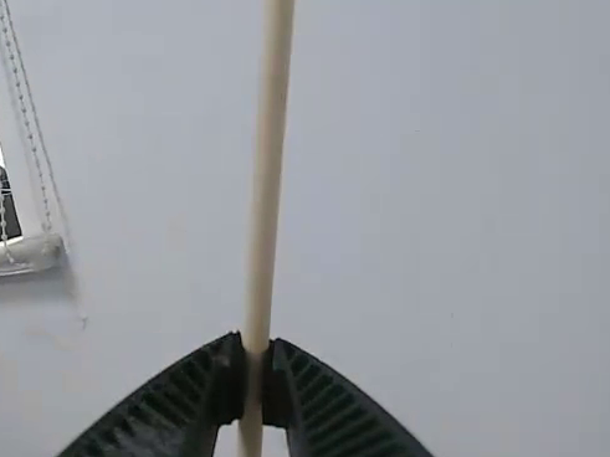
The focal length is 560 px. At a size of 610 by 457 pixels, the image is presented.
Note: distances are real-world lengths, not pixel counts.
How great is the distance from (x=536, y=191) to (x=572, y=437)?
150 mm

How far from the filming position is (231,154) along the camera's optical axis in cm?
41.5

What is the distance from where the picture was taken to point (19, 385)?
0.62 m

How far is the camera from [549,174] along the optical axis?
1.048ft

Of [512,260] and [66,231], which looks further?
[66,231]

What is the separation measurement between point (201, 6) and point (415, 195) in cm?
20.0

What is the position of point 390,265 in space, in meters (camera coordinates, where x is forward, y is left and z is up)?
(0.379, -0.057, -0.024)

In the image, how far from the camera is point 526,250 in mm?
335

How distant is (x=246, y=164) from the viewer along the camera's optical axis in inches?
16.18

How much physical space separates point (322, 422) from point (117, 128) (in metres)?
0.41

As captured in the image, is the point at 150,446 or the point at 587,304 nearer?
the point at 150,446

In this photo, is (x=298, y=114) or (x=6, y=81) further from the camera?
(x=6, y=81)

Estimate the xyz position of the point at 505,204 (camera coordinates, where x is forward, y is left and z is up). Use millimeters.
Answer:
(335, -116, 14)

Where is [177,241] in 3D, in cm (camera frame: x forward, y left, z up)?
(46.1, 10.6, -1.1)

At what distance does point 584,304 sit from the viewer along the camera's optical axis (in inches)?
12.89

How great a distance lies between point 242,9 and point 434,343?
0.26 m

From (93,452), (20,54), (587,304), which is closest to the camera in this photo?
(93,452)

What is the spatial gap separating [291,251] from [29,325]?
0.34m

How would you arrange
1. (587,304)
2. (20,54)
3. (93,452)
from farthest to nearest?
(20,54) → (587,304) → (93,452)

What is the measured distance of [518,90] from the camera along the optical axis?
1.038 feet

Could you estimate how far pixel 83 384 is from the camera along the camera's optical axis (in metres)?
0.57

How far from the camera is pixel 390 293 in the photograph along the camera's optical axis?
1.260 ft
